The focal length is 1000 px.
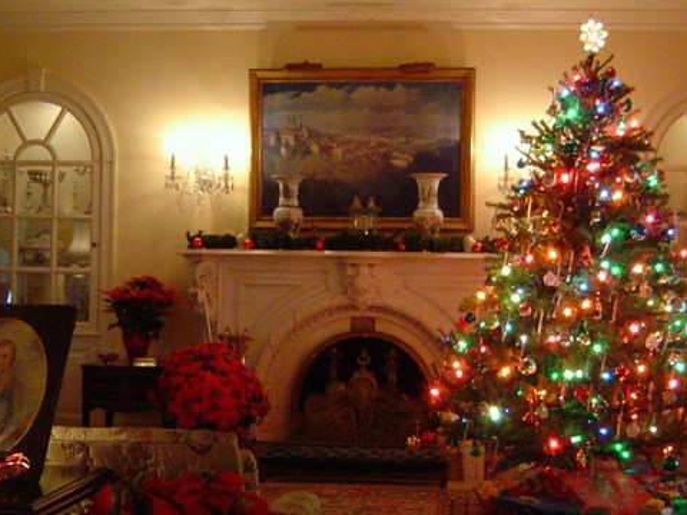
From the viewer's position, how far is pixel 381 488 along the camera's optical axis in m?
5.75

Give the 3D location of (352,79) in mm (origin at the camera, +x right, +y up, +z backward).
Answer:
(61, 1175, -6583)

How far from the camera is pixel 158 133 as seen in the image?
6718 mm

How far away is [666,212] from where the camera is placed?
16.1 ft

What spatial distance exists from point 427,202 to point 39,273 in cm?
271

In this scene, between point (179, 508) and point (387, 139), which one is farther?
point (387, 139)

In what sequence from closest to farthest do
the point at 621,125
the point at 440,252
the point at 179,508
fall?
the point at 179,508 < the point at 621,125 < the point at 440,252

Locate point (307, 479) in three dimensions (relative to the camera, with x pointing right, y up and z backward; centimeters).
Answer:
(-22, -131, -589)

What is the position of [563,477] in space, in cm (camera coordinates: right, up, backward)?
(102, -102, -465)

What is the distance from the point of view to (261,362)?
6414mm

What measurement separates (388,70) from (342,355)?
1.91 m

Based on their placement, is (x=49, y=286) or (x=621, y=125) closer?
(x=621, y=125)

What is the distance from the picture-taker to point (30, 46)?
682 centimetres

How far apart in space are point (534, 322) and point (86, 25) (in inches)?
148

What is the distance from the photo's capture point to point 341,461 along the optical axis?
5973 mm

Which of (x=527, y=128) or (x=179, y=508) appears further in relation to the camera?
(x=527, y=128)

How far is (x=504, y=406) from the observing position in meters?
4.84

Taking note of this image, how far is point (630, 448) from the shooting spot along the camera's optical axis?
186 inches

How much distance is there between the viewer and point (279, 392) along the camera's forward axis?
646 cm

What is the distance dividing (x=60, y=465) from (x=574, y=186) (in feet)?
10.2

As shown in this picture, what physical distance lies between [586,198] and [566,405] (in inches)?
39.4

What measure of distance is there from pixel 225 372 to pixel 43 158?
9.98ft

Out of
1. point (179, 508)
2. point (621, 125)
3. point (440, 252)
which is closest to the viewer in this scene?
point (179, 508)
